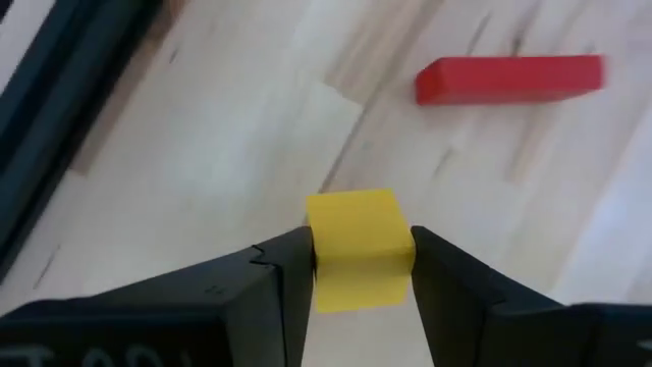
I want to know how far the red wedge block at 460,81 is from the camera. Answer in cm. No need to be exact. About 13 centimeters
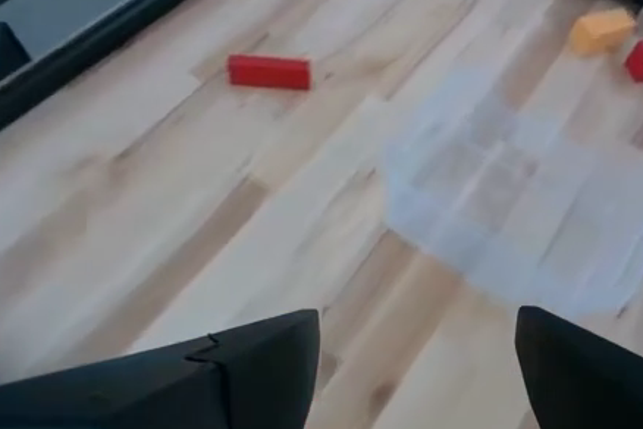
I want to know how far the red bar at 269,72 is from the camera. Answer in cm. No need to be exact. About 44 centimeters
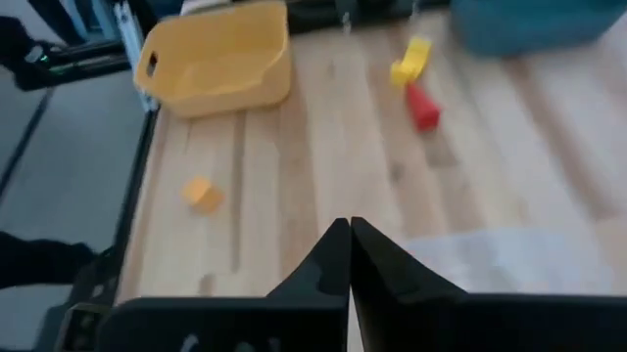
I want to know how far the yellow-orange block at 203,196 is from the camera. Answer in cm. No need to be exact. About 36 centimeters
